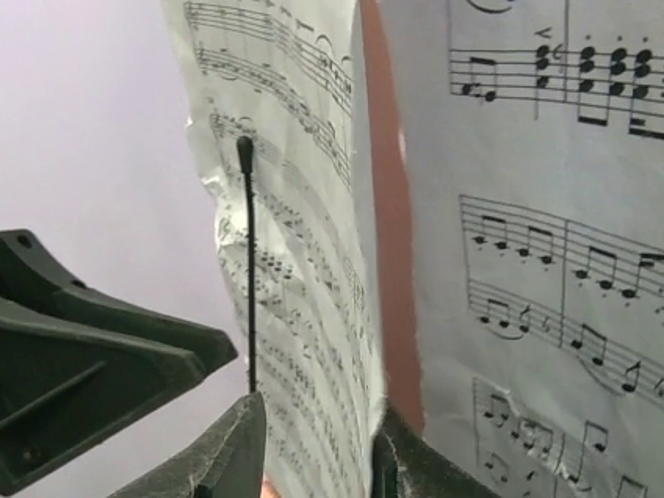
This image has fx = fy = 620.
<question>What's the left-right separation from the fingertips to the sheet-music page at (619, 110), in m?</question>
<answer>0.04 meters to the right.</answer>
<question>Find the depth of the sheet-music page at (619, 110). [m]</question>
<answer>About 0.08 meters.</answer>
